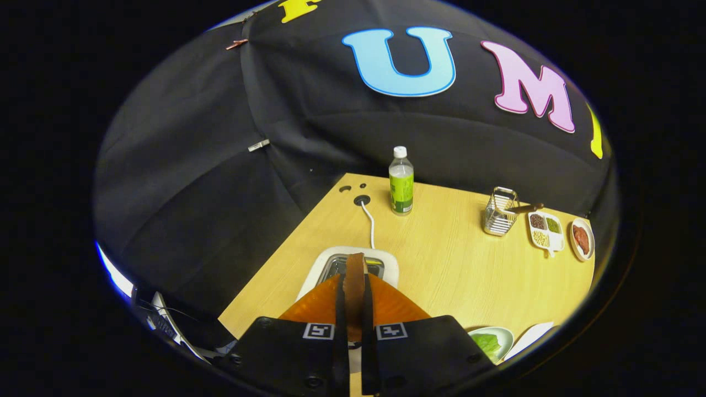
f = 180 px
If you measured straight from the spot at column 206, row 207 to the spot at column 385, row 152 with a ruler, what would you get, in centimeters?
approximately 71.7 centimetres
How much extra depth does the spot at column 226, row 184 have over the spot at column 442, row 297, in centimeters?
approximately 30.5 centimetres
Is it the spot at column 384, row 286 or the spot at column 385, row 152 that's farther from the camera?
the spot at column 385, row 152
